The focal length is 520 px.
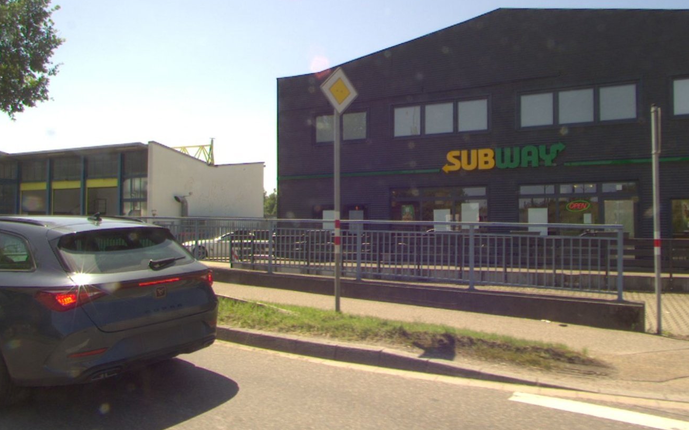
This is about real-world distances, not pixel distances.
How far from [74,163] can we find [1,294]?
32.7m

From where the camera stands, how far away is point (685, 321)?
29.2 ft

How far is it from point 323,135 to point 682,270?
12814 millimetres

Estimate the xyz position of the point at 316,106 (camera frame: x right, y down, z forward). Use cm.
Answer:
(-105, -407, 2023)

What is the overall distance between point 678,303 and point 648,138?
6.14 metres

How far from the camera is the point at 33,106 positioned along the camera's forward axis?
13.5 meters

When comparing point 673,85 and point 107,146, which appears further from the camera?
point 107,146

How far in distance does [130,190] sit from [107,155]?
116 inches

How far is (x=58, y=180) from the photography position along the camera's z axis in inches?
1333

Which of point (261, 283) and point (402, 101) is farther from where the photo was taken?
point (402, 101)

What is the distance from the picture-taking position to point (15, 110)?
44.8 ft

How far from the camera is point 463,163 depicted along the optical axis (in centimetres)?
1731

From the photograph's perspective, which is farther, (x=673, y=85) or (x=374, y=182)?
(x=374, y=182)

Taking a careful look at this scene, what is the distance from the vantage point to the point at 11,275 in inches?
164

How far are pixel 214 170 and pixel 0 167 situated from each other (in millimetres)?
15002

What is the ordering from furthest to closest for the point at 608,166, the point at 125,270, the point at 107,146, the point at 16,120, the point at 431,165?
the point at 107,146, the point at 431,165, the point at 608,166, the point at 16,120, the point at 125,270

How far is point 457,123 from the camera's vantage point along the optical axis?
17597 millimetres

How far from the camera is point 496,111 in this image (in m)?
17.0

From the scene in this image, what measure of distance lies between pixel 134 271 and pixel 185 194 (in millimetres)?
29493

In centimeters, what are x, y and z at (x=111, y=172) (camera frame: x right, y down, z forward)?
(-1393, -250, 3177)

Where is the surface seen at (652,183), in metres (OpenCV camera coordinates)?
(9.04, -0.90, 14.76)

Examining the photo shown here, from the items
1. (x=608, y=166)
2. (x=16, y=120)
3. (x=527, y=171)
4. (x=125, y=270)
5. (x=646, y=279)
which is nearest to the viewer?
(x=125, y=270)

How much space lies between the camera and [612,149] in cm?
1536
